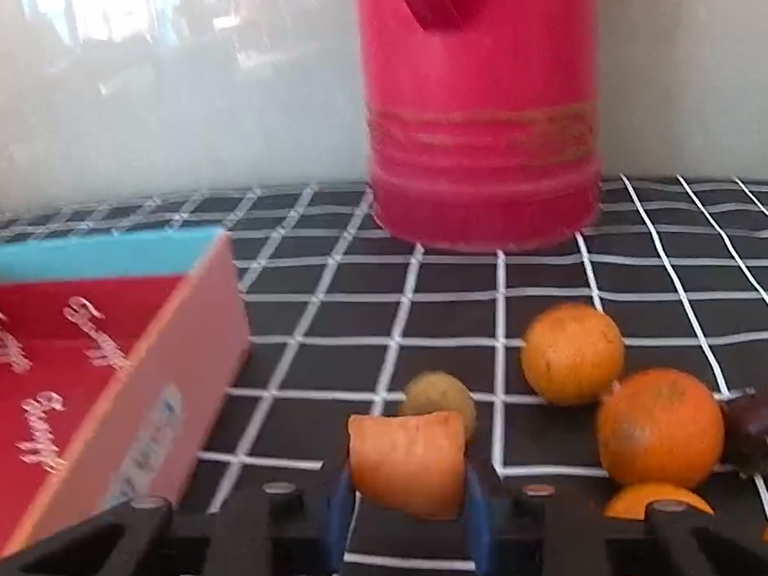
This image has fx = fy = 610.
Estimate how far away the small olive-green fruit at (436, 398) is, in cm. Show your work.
Physical size ≈ 2.5 cm
Edges: (406, 387), (476, 414)
Size in the image = sqrt((476 - 406)^2 + (414 - 387)^2) = 75 px
Distance = focal length * physical size / size in the image = 610 * 2.5 / 75 = 20.3 cm
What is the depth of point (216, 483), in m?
0.197
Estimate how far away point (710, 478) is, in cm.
17.7
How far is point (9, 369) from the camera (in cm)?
25.6
